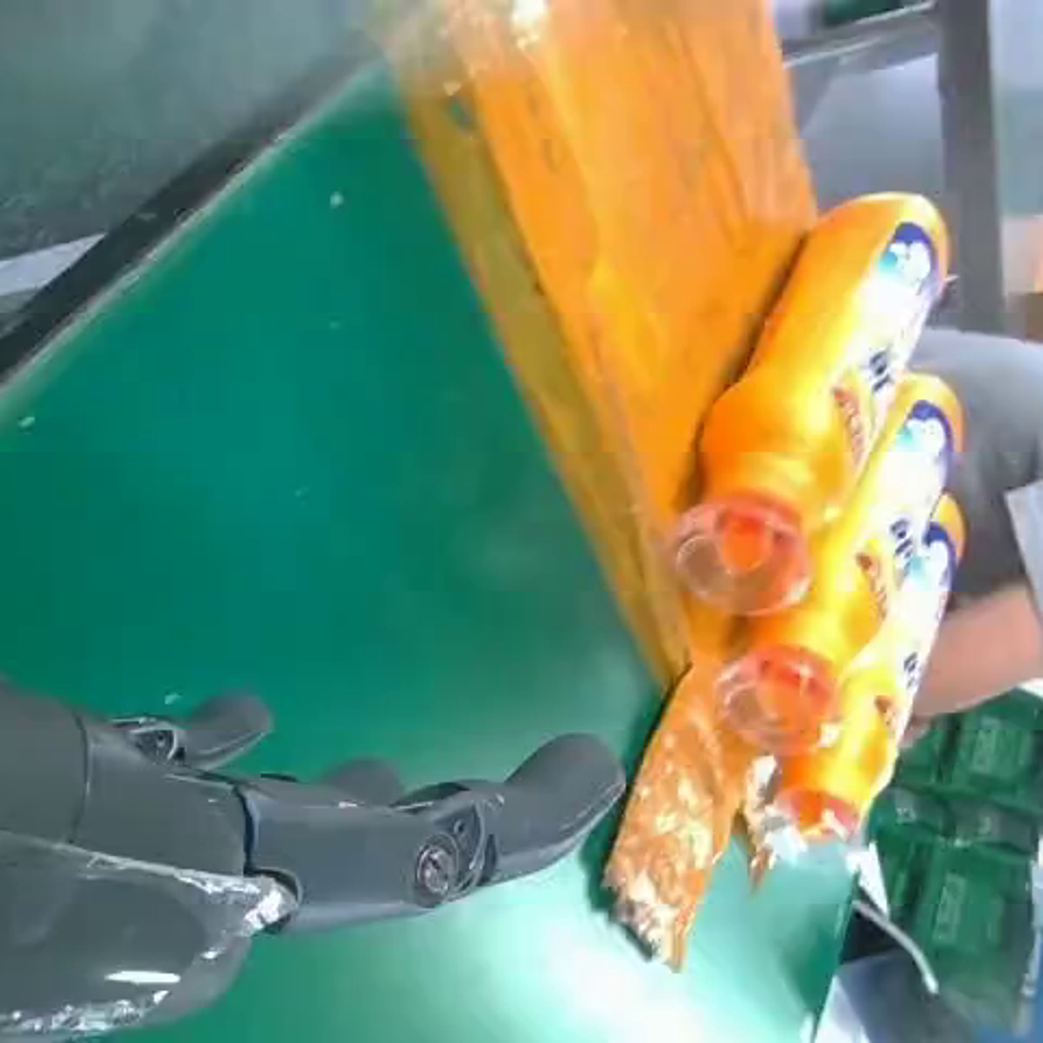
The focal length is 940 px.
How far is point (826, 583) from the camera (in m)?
0.491
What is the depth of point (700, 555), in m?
0.455
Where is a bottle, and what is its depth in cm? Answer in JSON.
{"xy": [794, 422], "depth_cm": 44.7}
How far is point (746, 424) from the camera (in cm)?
45.9
